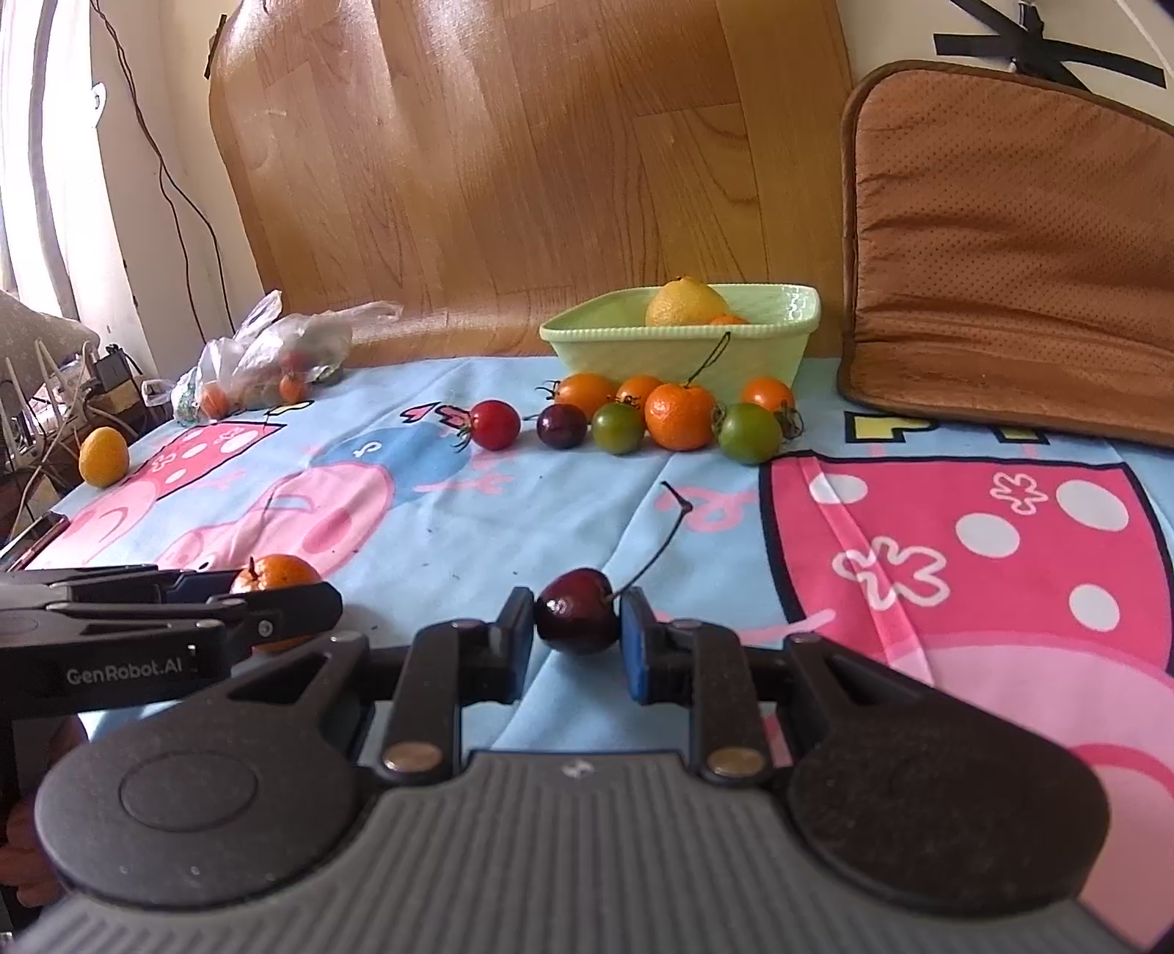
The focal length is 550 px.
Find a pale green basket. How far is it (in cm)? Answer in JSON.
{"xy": [601, 336], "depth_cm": 30.2}
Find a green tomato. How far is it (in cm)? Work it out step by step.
Location: (748, 432)
Edge pixels: (721, 420), (778, 448)
Span in pixels = √((778 - 721)² + (448 - 420)²) = 64 px
Actual span ≈ 2.9 cm
Distance = focal length · actual span / span in pixels = 550 · 2.9 / 64 = 24.9 cm
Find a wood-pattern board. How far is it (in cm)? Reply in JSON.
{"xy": [486, 166], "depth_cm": 44.2}
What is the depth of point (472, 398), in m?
0.40
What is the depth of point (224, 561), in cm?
24.5
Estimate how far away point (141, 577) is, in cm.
16.3
